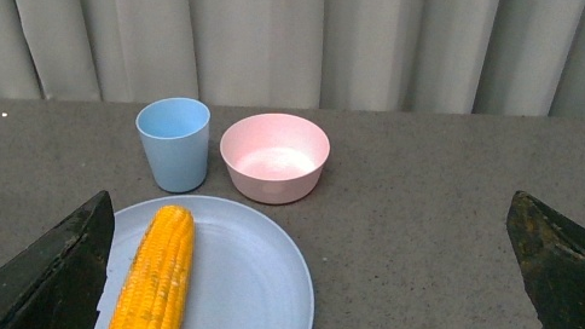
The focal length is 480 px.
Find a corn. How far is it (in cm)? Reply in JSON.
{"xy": [150, 289], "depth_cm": 36.1}
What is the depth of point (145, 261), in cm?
38.4
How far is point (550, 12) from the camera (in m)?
0.596
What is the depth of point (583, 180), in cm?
54.4
